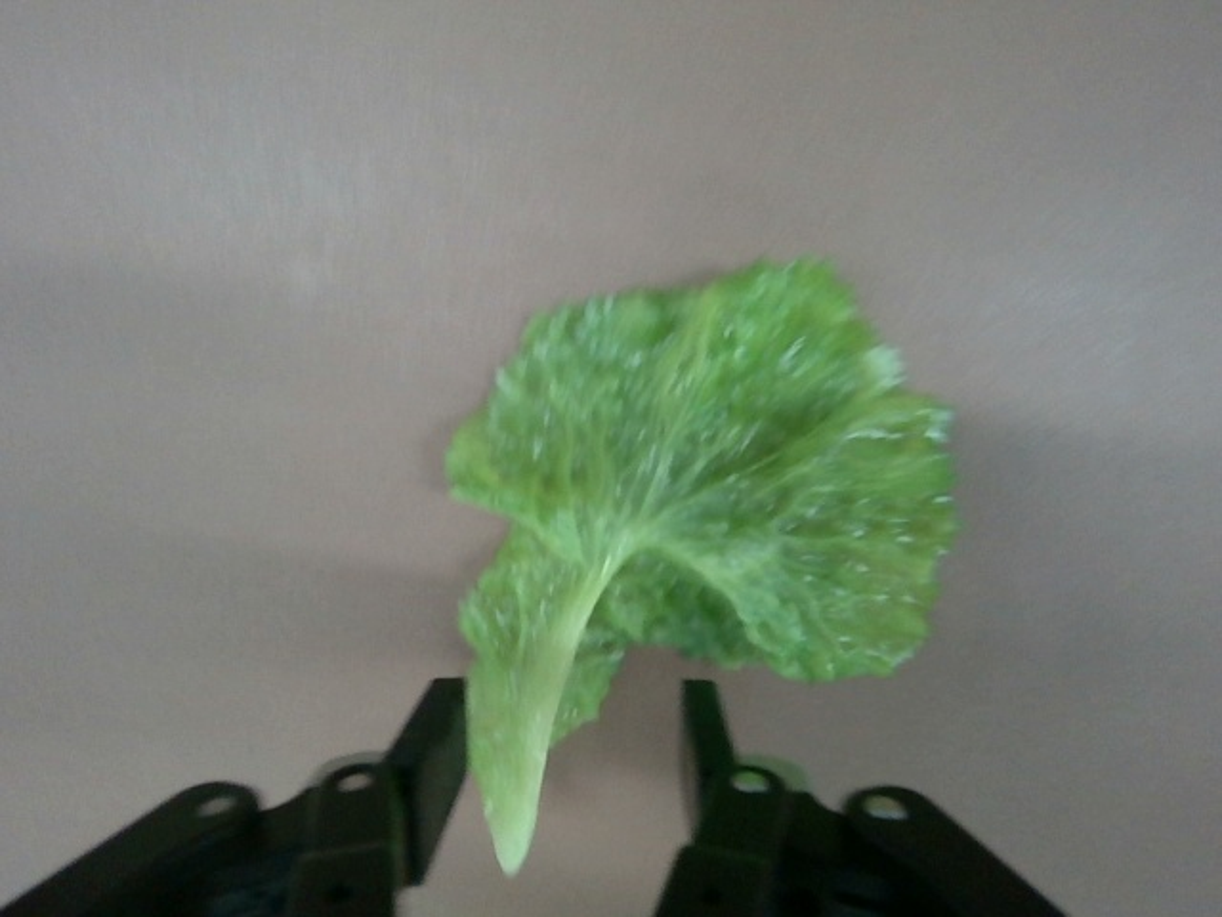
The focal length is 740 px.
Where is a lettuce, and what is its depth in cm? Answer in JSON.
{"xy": [715, 469], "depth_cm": 17.4}
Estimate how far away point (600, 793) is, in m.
0.23
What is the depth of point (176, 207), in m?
0.20
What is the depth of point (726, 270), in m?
0.20
